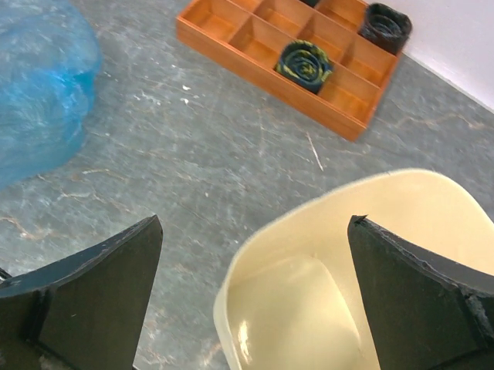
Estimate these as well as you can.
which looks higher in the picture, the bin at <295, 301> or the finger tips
The finger tips are higher in the picture.
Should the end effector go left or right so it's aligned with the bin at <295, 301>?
I'm going with right.
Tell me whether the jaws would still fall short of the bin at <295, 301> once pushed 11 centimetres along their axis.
no
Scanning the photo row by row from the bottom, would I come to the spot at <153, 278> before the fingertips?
Yes.
